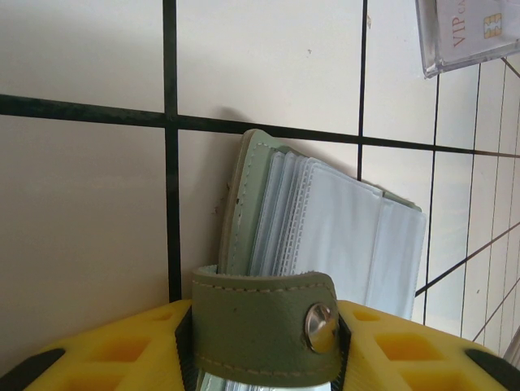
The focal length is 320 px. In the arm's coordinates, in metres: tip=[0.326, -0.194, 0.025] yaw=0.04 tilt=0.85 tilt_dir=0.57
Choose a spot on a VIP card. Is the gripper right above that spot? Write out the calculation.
VIP card: at (471, 33)
Spot straight below the gripper: (226, 298)
Error right in the picture ≈ 0.162 m
Error up in the picture ≈ 0.125 m
Picture right, in the arm's axes = (cos(yaw), sin(yaw)) = (cos(0.04), sin(0.04)) = (0.999, 0.040)
Picture up, in the arm's axes = (-sin(yaw), cos(yaw)) = (-0.040, 0.999)
Move = error right × picture right + error up × picture up = 0.162 × (0.999, 0.040) + 0.125 × (-0.040, 0.999) = (0.157, 0.131) m
New position = tip + move = (0.326, -0.194) + (0.157, 0.131) = (0.483, -0.063) m
Distance to move = √(0.157² + 0.131²) = 0.204 m
Lined up (within 0.02 m)? 0.204 ≥ 0.02, so no
